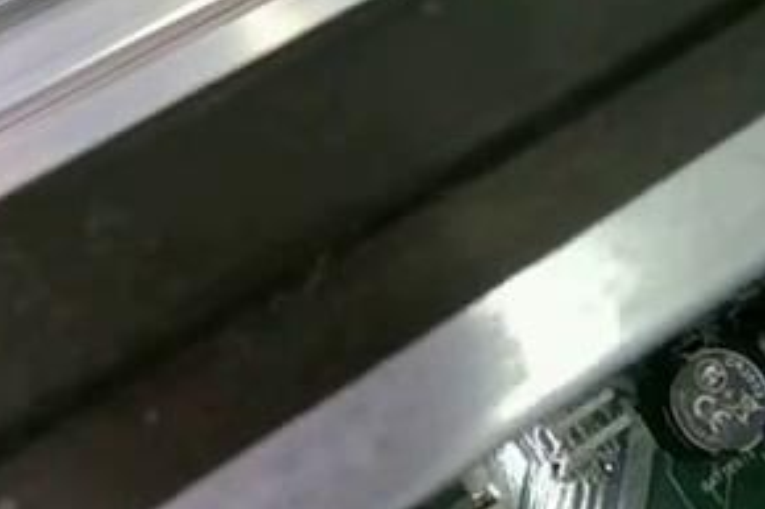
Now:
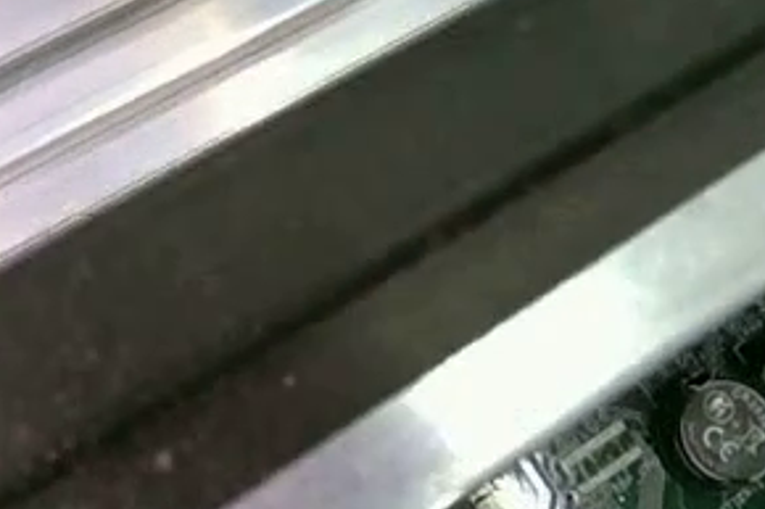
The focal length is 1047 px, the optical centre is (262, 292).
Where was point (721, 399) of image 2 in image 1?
[713, 368]
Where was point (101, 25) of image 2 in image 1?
out of view
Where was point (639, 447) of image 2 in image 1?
[628, 415]
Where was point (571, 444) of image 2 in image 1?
[557, 412]
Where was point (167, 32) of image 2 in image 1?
out of view
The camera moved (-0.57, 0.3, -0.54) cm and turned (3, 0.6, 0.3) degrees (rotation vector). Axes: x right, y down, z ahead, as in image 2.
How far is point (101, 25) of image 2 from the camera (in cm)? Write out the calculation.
Match in image 1: out of view, so can't triangulate
Estimated depth ≈ 23.8 cm
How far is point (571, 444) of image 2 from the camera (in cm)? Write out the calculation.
Match in image 1: (557, 412)
Lens distortion: small
With the camera's turn undone = (557, 412) rotated by (-3, -0.6, -0.3) degrees = (548, 466)
Shift in x = 548 − 571 = -23 px
Pixels from centre = 548 − 262 = 286 px
Depth = (focal length × move right − pixels from centre × move ahead) / shift = (1047 × (-0.57) − 286 × (-0.54)) / (-23) = (-596.79 − (-154.44)) / (-23) = -442.35 / (-23) = 19.2 cm
